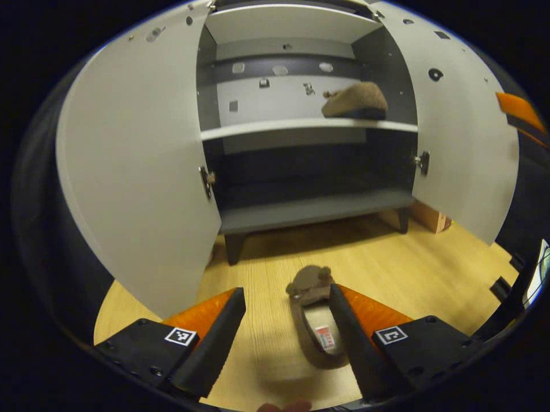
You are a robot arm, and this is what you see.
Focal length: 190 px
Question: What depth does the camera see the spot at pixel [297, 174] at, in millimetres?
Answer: 605 mm

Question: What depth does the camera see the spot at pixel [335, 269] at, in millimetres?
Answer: 371 mm

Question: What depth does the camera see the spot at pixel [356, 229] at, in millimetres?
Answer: 495 mm

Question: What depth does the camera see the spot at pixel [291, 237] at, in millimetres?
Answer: 511 mm

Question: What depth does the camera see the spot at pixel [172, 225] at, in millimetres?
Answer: 189 mm

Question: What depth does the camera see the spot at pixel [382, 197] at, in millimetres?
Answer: 398 mm

